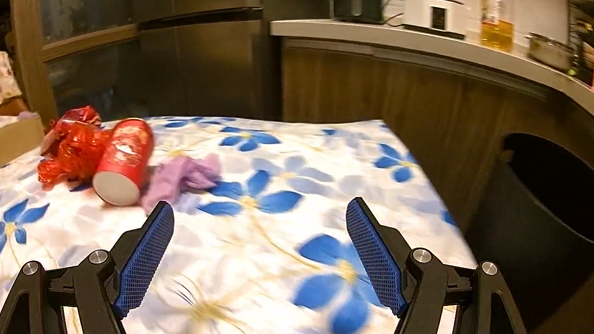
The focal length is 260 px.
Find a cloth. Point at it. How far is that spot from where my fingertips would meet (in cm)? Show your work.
Where the fingertips would meet: pixel (262, 208), depth ≈ 12.9 cm
Cloth: pixel (183, 173), depth ≈ 26.7 cm
Forward = object depth − fingertip depth = 26.7 − 12.9 = 13.8 cm
Right of the fingertips ≈ -8.3 cm
Down from the fingertips ≈ 0.4 cm
Total distance = √(forward² + right² + down²) = √(13.8² + (-8.3)² + 0.4²) = 16.1 cm
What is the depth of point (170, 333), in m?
0.136
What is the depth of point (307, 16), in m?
1.043
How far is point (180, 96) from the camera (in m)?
1.098
